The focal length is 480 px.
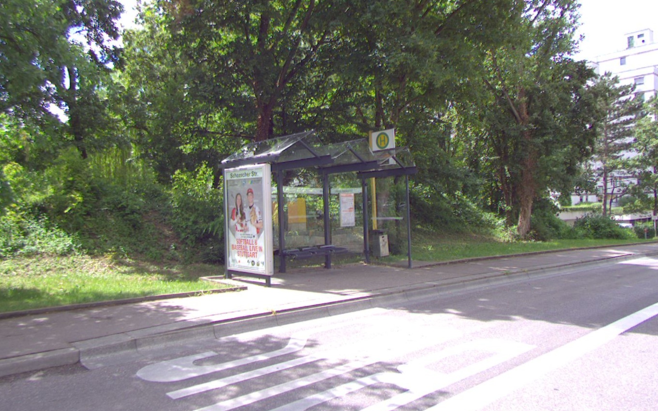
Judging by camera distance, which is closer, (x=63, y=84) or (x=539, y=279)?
(x=63, y=84)

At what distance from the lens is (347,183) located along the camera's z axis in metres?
25.9

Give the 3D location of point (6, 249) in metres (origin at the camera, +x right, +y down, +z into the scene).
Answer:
(-7.27, 0.97, 10.12)

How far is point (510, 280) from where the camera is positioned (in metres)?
11.4

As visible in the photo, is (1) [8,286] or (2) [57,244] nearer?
(1) [8,286]

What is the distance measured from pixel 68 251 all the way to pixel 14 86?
612 centimetres

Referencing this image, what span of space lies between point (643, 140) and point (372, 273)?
3398 centimetres

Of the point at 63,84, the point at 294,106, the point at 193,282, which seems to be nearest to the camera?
the point at 63,84

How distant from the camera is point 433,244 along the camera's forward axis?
18924 millimetres

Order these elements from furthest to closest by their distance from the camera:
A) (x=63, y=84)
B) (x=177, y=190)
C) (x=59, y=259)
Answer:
1. (x=177, y=190)
2. (x=59, y=259)
3. (x=63, y=84)

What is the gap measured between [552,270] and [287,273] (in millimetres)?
7122

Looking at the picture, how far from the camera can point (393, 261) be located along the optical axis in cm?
1282

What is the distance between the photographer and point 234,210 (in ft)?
31.2

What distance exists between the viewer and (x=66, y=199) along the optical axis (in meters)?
12.4

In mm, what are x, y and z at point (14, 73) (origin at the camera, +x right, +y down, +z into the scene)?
(-3874, -1563, 5540)

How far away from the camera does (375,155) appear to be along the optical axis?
1097cm

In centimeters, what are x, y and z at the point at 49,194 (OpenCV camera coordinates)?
(-743, -28, 1208)

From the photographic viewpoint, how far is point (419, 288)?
8.93m

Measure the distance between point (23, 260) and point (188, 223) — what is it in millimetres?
4367

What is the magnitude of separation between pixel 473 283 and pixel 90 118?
50.5 ft

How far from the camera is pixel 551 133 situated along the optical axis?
2430cm

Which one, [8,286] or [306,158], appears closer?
[8,286]

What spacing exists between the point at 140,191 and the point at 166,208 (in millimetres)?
1536
